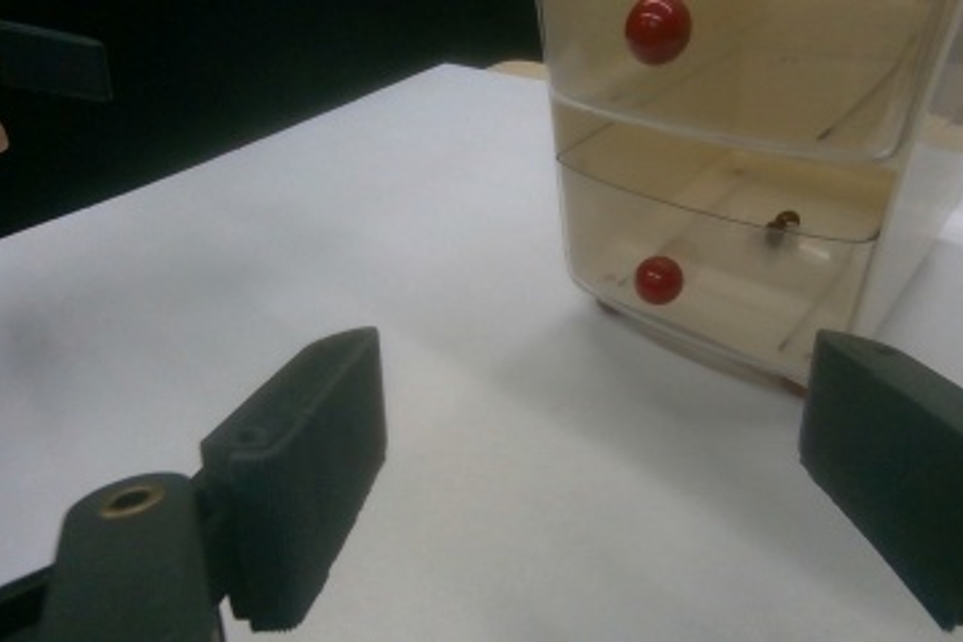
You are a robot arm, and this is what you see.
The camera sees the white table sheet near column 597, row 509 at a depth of 20.3 cm.
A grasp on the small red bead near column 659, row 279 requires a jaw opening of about 1.7 cm.
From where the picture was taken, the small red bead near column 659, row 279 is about 20.2 cm away.
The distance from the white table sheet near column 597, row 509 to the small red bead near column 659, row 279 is 8.3 cm.
